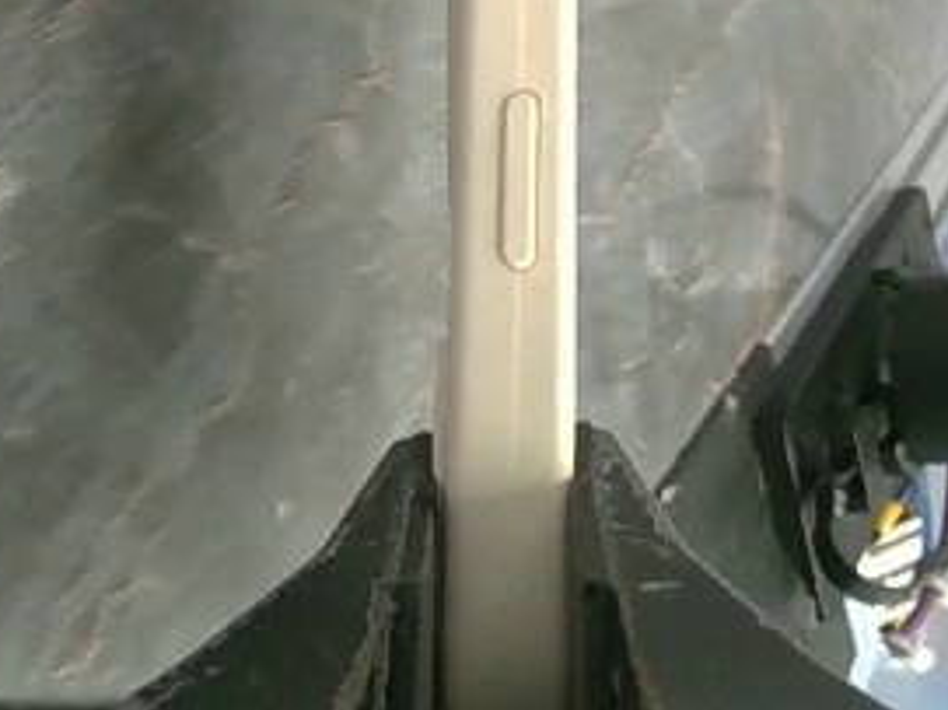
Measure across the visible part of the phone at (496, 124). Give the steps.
Physical span ≈ 1.2 cm
Endpoints: (449, 124), (575, 124)
Apparent span = 575 - 449 = 126 px
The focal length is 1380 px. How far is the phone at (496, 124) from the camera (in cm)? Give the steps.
Depth = focal length * physical span / apparent span = 1380 * 1.2 / 126 = 13.1 cm
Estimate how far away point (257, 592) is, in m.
0.199
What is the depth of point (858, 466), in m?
0.411
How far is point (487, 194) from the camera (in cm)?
13.2
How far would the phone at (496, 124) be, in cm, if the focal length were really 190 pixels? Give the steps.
Depth = focal length * physical span / apparent span = 190 * 1.2 / 126 = 1.8 cm
